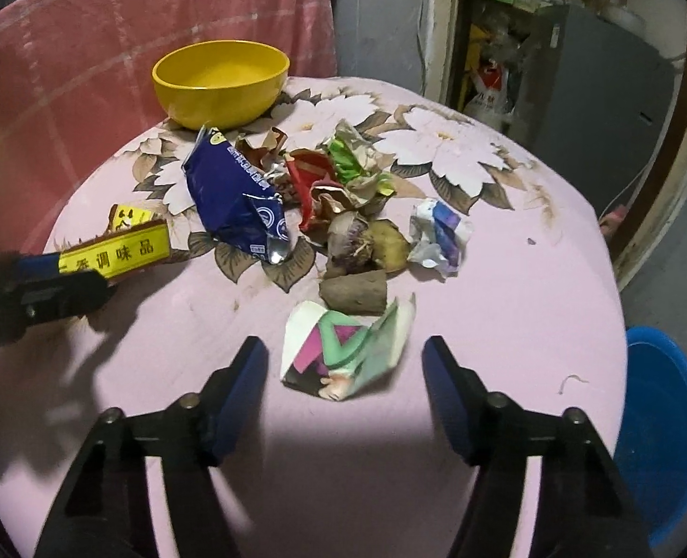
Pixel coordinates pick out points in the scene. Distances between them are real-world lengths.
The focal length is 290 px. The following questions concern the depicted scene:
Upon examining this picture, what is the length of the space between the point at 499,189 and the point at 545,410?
153 millimetres

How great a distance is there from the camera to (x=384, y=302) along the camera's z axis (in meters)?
0.132

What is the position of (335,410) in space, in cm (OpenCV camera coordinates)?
(-0.3, 5.1, 10.5)

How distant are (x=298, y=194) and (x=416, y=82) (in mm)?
570

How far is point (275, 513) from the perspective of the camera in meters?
0.077

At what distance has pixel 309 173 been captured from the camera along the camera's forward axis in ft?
0.528

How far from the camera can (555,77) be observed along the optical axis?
1.850 ft

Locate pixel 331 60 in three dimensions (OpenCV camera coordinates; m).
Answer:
(-0.024, -0.453, 0.478)

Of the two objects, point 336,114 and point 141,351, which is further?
point 336,114

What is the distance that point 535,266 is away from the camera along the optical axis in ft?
0.493

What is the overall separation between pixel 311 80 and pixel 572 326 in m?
0.358

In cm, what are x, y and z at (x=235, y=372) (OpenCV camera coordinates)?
(-3.6, 3.1, 8.8)

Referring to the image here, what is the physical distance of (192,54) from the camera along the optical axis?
0.713 ft

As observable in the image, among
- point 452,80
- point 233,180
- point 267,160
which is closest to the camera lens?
point 233,180

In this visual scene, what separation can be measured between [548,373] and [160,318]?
0.629 ft

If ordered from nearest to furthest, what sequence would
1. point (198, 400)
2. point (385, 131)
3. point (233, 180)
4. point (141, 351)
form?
1. point (198, 400)
2. point (141, 351)
3. point (233, 180)
4. point (385, 131)

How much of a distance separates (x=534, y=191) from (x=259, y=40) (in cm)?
41.3

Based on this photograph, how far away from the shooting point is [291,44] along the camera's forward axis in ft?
1.202

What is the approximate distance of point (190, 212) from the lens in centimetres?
16.4

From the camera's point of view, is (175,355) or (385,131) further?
(385,131)

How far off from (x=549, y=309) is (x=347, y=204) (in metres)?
0.127

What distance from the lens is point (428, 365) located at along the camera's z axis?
11.1 cm

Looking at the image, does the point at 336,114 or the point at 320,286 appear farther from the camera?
the point at 336,114
